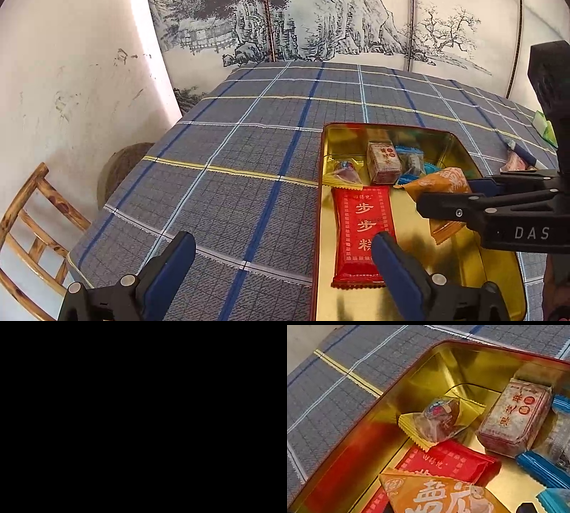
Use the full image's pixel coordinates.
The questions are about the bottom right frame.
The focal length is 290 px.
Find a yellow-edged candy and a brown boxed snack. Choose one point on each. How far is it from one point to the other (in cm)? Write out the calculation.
Yellow-edged candy: pixel (441, 419), depth: about 19.5 cm
Brown boxed snack: pixel (514, 416), depth: about 18.0 cm
Offset across the image: about 4.7 cm
Depth offset = 19.5 - 18.0 = 1.5 cm
Distance = sqrt(offset across the image^2 + depth offset^2) = sqrt(4.7^2 + 1.5^2) = 4.9 cm
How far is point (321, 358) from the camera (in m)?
0.385
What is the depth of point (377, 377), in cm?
30.1
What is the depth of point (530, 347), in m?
0.258
